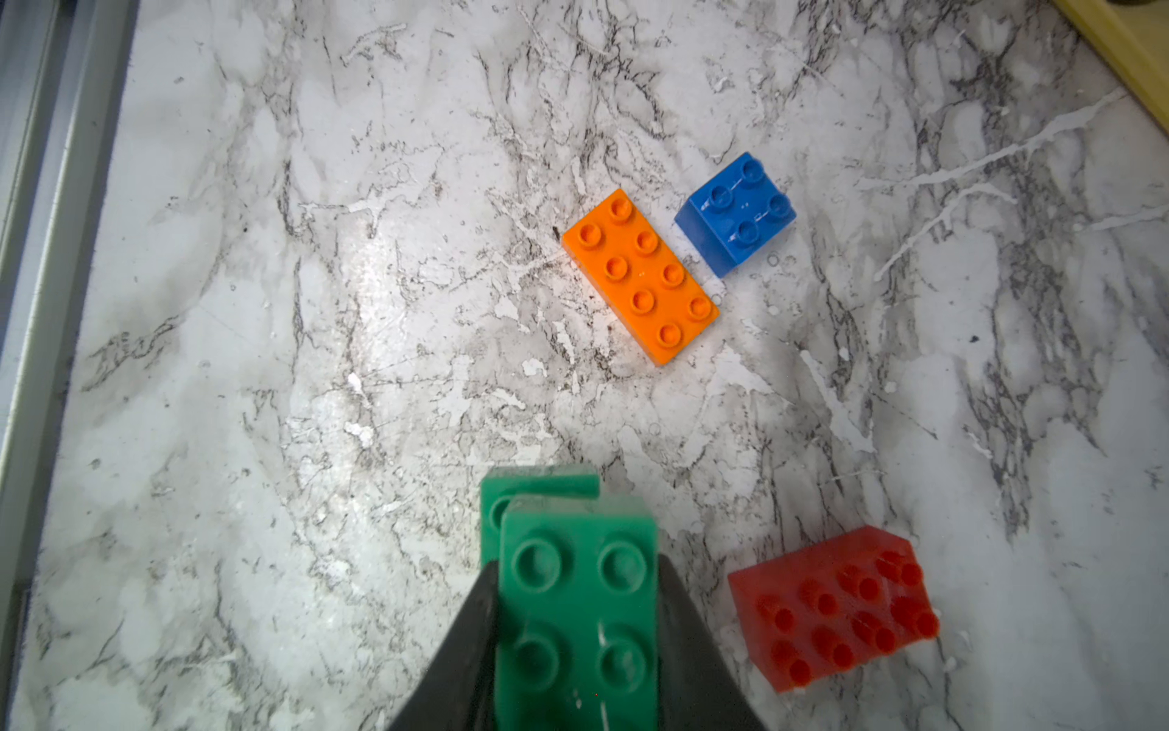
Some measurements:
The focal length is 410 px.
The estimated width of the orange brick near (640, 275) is 3.4 cm.
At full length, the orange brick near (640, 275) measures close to 6.3 cm.
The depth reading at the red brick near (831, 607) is 14.4 cm.
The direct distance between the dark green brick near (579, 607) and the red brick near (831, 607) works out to 11.8 cm.
